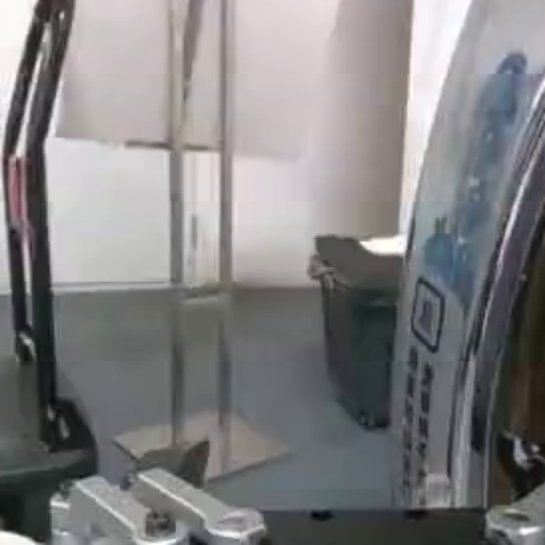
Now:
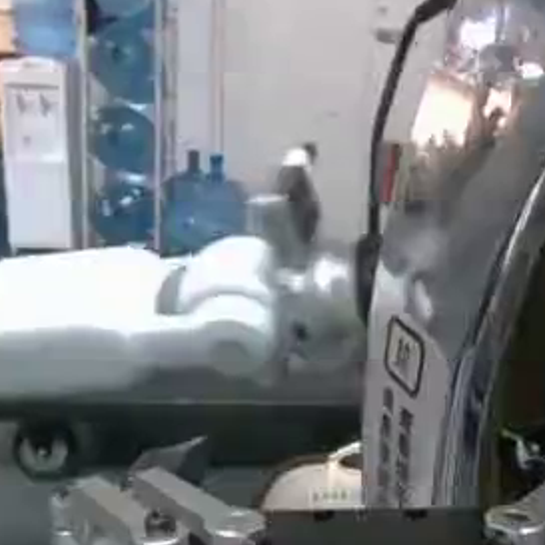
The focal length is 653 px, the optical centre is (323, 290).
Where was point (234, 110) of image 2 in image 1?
out of view
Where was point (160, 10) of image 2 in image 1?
out of view
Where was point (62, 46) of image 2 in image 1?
out of view
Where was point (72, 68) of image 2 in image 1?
out of view
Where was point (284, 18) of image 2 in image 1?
out of view
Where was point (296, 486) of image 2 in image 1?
out of view
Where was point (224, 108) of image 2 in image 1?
out of view
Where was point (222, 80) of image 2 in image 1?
out of view
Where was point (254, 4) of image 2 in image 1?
out of view
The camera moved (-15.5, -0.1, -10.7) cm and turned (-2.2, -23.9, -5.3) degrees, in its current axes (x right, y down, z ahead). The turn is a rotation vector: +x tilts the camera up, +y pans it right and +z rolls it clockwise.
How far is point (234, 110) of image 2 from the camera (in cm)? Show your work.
In image 1: out of view, so can't triangulate
Depth by eye: about 324.0 cm
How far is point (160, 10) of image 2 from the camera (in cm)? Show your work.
In image 1: out of view, so can't triangulate
Depth by eye: about 294.4 cm
